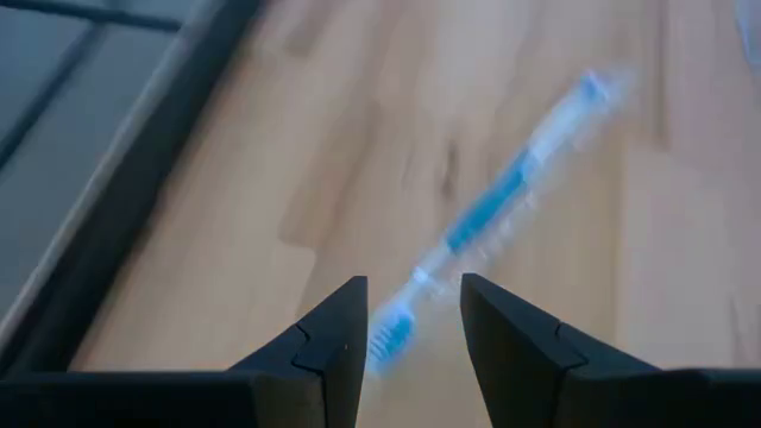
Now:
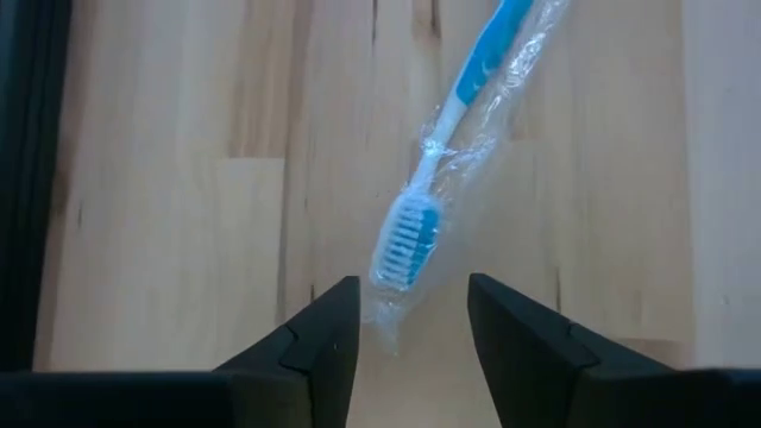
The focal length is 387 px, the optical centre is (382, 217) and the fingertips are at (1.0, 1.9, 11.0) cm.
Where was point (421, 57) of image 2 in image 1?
[433, 209]
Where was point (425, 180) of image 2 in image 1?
[410, 296]
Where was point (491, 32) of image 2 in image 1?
[482, 199]
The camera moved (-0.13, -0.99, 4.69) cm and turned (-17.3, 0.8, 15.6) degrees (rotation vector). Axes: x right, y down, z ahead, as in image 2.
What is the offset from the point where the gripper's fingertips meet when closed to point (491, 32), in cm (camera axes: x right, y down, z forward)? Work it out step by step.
In image 1: (482, 199)
Lens distortion: small
Without the rotation = (482, 199) rotated by (17.3, -0.8, -15.6) degrees = (458, 50)
Parallax in x = 458 − 491 = -33 px
Pixels from centre = 458 − 382 = 76 px
Depth = (focal length × move right − pixels from centre × move ahead) ÷ parallax = (387 × (-0.13) − 76 × 4.69) ÷ (-33) = (-50.31 − 356.44) ÷ (-33) = -406.75 ÷ (-33) = 12.3 cm
Right of the camera = (x − centre x) × depth ÷ focal length = (491 − 382) × 12.3 ÷ 387 = 3.5 cm
Down from the camera = (y − centre y) × depth ÷ focal length = (32 − 217) × 12.3 ÷ 387 = -5.9 cm
Offset = (right, down, depth) − fingertips = (3.5, -5.9, 12.3) − (1.0, 1.9, 11.0) = (2.5, -7.8, 1.3) cm
Between the fingers? no
